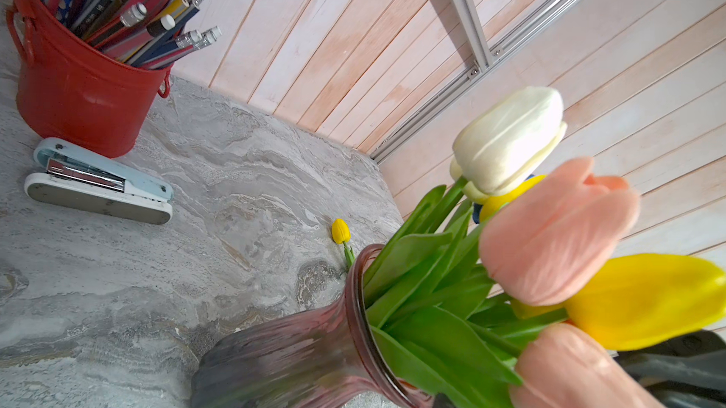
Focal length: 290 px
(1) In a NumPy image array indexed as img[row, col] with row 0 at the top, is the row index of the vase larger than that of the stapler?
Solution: yes
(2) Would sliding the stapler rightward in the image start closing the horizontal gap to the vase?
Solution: yes
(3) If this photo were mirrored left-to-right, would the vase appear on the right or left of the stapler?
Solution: left
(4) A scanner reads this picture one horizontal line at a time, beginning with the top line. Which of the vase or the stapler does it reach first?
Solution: the stapler
